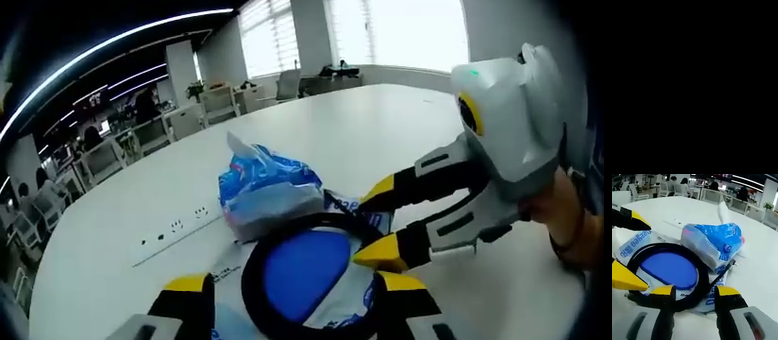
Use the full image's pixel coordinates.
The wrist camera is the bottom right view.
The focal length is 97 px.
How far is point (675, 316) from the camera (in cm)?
10.1
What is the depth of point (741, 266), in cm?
20.1
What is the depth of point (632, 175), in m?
3.353
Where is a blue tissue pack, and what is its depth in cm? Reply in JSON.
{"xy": [714, 240], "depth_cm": 16.1}
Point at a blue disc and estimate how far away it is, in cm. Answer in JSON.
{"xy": [666, 269], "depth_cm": 15.3}
